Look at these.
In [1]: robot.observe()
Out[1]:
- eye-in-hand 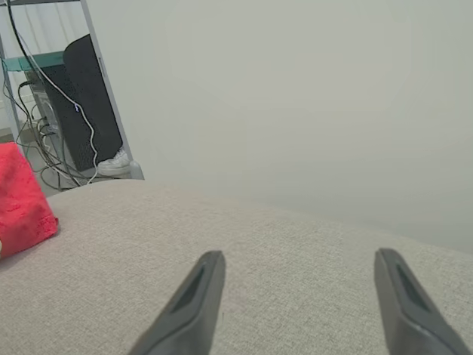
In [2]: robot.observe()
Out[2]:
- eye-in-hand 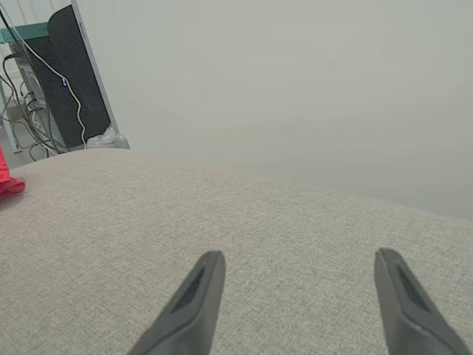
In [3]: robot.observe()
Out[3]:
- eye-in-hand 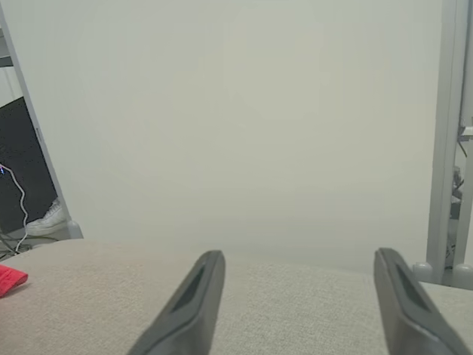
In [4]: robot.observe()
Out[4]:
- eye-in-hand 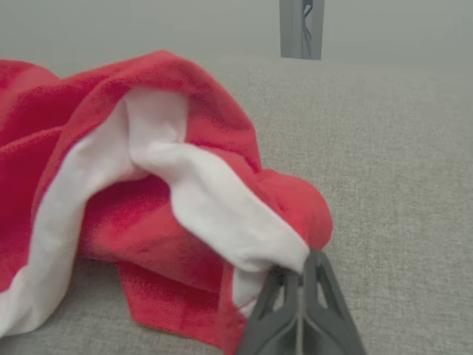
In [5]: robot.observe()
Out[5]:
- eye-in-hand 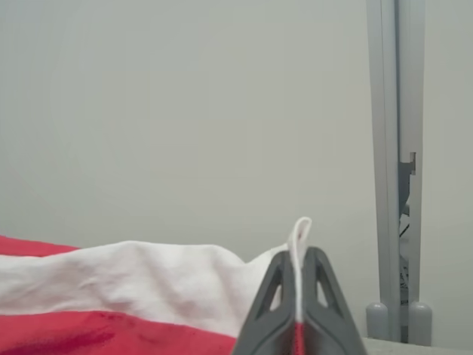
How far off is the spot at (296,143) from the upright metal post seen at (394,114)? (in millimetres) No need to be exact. 156
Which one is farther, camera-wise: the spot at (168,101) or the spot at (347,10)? spot at (168,101)
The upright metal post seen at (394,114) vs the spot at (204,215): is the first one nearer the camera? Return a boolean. true
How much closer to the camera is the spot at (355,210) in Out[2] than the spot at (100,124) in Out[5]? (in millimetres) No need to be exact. 493
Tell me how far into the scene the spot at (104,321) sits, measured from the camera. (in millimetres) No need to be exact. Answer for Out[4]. 133
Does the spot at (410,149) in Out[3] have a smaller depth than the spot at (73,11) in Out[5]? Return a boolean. true
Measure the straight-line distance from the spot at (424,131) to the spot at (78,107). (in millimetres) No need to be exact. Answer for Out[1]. 1650
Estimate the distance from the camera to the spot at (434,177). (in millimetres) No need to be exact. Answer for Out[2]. 533
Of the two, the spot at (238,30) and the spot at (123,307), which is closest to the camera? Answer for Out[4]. spot at (123,307)
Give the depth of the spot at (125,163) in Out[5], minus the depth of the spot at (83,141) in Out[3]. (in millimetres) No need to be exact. -229
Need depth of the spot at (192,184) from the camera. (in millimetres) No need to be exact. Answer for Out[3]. 873
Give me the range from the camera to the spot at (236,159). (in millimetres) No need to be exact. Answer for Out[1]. 829
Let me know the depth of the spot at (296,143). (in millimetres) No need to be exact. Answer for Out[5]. 604
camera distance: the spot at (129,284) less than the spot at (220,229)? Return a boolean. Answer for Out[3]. true
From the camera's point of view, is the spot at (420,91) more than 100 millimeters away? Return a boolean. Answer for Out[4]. true
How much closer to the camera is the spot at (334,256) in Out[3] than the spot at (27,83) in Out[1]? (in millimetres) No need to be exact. 1110
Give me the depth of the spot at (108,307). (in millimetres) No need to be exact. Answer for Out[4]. 137
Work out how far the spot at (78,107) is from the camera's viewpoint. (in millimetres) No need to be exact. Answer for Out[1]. 1844
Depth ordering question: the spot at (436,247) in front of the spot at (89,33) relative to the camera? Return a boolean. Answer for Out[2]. true
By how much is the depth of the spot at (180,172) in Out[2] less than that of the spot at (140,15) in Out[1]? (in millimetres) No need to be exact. 422
